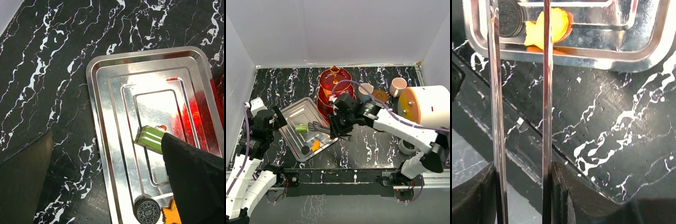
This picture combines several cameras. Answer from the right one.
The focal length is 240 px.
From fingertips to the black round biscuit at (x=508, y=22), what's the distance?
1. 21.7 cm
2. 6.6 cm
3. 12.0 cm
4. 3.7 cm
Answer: 1.
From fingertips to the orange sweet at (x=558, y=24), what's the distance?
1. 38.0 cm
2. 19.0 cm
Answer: 2.
